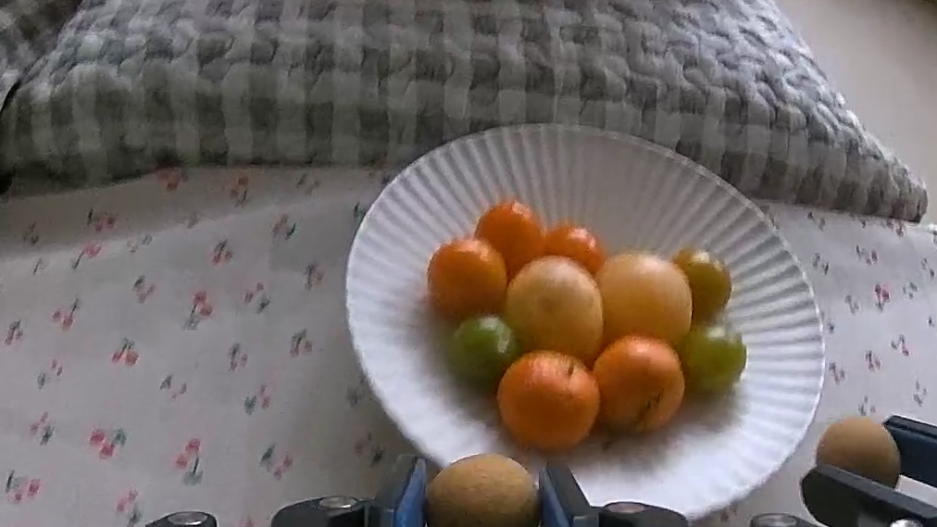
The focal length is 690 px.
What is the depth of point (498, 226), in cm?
29.7
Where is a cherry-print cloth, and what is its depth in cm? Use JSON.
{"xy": [132, 353], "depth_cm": 29.4}
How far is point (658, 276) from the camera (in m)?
0.285
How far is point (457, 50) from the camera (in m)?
0.363
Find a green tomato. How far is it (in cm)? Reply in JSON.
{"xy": [482, 345], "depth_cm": 26.5}
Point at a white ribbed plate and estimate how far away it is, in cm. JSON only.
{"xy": [637, 194], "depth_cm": 34.8}
